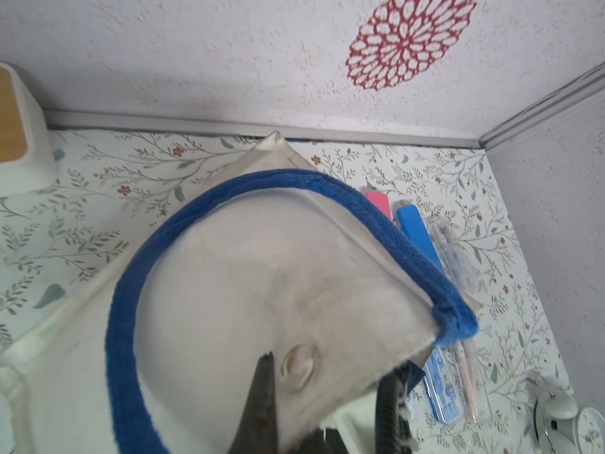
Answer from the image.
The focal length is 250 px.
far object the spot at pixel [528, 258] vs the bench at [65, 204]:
spot at pixel [528, 258]
